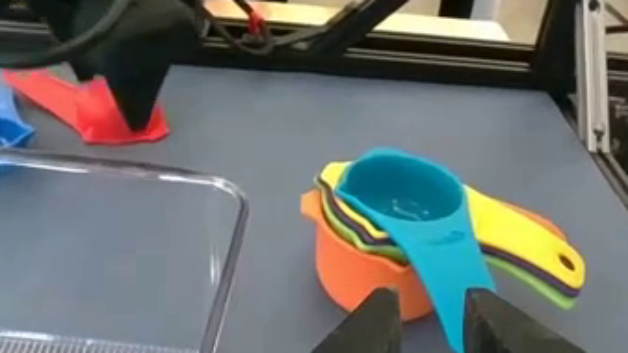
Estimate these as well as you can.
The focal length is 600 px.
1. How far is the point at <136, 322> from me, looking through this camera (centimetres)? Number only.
28.7
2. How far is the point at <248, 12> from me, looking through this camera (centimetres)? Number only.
58.1
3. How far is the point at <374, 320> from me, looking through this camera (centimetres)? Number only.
8.9
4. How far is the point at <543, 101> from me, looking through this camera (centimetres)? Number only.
55.2
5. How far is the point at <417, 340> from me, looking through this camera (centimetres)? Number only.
30.7
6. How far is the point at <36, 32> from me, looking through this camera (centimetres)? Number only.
54.3
